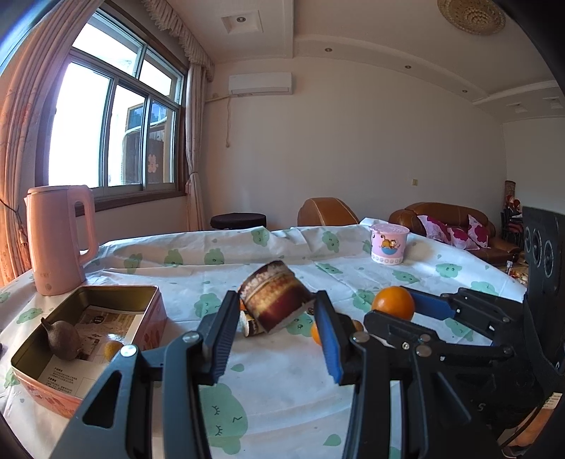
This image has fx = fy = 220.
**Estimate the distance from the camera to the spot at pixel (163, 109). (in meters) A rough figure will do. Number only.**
1.8

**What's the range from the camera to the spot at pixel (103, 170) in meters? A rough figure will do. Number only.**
1.1

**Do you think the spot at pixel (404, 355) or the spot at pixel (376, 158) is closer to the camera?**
spot at pixel (404, 355)

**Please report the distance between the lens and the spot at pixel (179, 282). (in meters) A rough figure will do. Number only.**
0.4

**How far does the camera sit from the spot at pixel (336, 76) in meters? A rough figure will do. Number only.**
2.1

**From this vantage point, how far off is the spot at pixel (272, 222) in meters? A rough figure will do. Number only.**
2.7

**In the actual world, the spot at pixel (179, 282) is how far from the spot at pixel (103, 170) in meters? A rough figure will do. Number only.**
1.4

